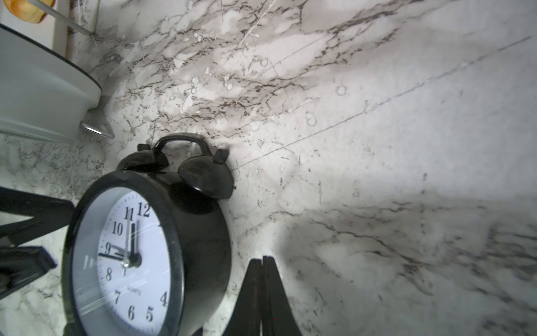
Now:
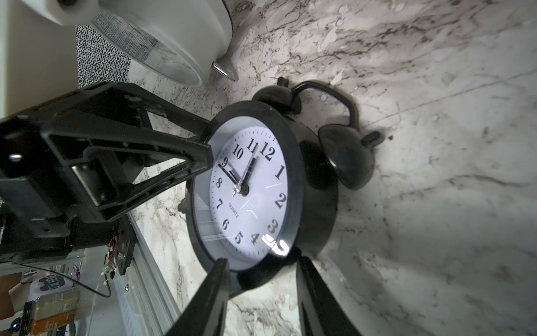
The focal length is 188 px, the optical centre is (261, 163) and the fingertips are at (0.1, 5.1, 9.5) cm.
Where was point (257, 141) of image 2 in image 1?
[131, 207]
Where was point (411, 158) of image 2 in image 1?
[248, 202]
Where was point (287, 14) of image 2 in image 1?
[153, 74]
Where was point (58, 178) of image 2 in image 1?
out of view
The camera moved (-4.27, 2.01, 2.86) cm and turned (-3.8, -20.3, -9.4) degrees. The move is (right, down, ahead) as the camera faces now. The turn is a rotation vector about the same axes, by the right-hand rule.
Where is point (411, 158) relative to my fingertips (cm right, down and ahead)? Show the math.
In image 1: (248, 202)
Lens distortion: small
Without the rotation = (248, 202) rotated by (3.8, 20.3, 9.4) degrees = (310, 193)
Parallax in x = 310 − 411 = -101 px
Pixels from centre = 310 − 261 = 49 px
Depth = (focal length × move right − pixels from centre × move ahead) / parallax = (188 × (-4.27) − 49 × 2.86) / (-101) = (-802.76 − 140.14) / (-101) = -942.9 / (-101) = 9.3 cm
Right of the camera = (x − centre x) × depth / focal length = (411 − 261) × 9.3 / 188 = 7.4 cm
Down from the camera = (y − centre y) × depth / focal length = (158 − 163) × 9.3 / 188 = -0.2 cm
From the fingertips = (right, down, depth) − fingertips = (7.4, -0.2, 9.3) − (0.1, 5.1, 9.5) = (7.3, -5.3, -0.2) cm
Is that point where the fingertips would close? no
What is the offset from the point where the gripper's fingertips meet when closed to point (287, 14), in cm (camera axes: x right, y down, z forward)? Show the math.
In image 1: (153, 74)
Lens distortion: small
Without the rotation = (153, 74) rotated by (3.8, 20.3, 9.4) degrees = (242, 59)
Parallax in x = 242 − 287 = -45 px
Pixels from centre = 242 − 261 = -19 px
Depth = (focal length × move right − pixels from centre × move ahead) / parallax = (188 × (-4.27) − (-19) × 2.86) / (-45) = (-802.76 − (-54.34)) / (-45) = -748.42 / (-45) = 16.6 cm
Right of the camera ≈ 2.3 cm
Down from the camera ≈ -12.2 cm
From the fingertips = (right, down, depth) − fingertips = (2.3, -12.2, 16.6) − (0.1, 5.1, 9.5) = (2.2, -17.3, 7.1) cm
Is that point where the fingertips would close? no
